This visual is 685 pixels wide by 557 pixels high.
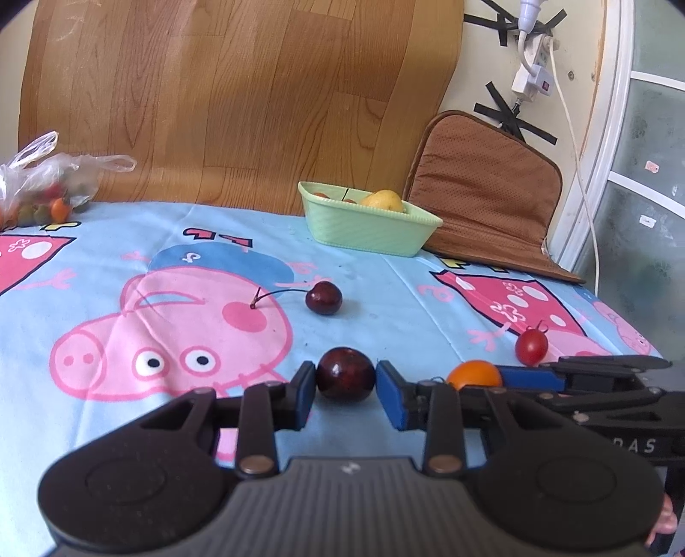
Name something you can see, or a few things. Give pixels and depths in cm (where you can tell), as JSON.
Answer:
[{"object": "yellow fruit", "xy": [381, 199]}, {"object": "green basket", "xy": [368, 234], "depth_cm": 35.7}, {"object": "brown cushion", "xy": [484, 193], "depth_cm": 53.6}, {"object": "blue cartoon tablecloth", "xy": [129, 266], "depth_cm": 22.3}, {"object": "stem", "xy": [284, 291], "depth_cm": 24.9}, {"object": "dark red cherry", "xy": [346, 374], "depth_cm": 14.5}]

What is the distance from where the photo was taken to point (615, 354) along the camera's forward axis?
0.922 ft

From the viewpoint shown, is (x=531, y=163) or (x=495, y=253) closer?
(x=495, y=253)

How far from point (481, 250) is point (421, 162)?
6.92 inches

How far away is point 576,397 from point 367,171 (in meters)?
0.464

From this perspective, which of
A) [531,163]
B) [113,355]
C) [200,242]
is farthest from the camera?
[531,163]

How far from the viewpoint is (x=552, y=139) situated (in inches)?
20.54

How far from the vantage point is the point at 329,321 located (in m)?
0.227

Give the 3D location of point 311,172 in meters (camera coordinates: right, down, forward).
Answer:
(-0.063, -0.192, 0.477)

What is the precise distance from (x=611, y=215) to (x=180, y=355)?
0.791 metres

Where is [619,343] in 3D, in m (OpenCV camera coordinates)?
(0.360, 0.066, 0.310)

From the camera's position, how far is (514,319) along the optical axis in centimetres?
29.2

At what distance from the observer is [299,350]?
0.193 meters

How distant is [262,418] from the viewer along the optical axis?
3.09 inches

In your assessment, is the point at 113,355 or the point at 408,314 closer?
the point at 113,355

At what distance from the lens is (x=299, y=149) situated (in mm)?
451

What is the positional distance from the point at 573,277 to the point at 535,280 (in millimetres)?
142

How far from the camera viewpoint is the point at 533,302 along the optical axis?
1.153 ft
